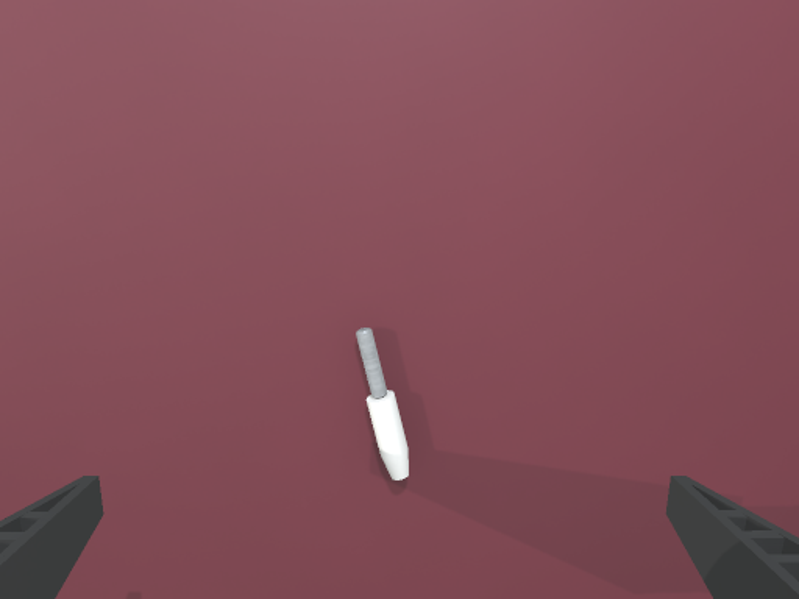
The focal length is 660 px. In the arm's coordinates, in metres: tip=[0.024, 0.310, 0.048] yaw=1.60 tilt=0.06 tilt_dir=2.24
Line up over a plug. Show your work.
Plug: at (384, 411)
Spot straight below the gripper: (379, 417)
Gap right in the picture ≈ 0.001 m
Gap up in the picture ≈ 0.002 m
Picture right, in the arm's axes = (cos(yaw), sin(yaw)) = (cos(1.60), sin(1.60)) = (-0.029, 1.000)
Picture up, in the arm's axes = (-sin(yaw), cos(yaw)) = (-1.000, -0.029)
Move = gap right · picture right + gap up · picture up = 0.001 · (-0.029, 1.000) + 0.002 · (-1.000, -0.029) = (-0.002, 0.001) m
New position = tip + move = (0.024, 0.310) + (-0.002, 0.001) = (0.022, 0.311) m
Distance to move = √((-0.002)² + 0.001²) = 0.002 m
Lined up before the move (within 0.02 m)? 0.002 < 0.02, so yes
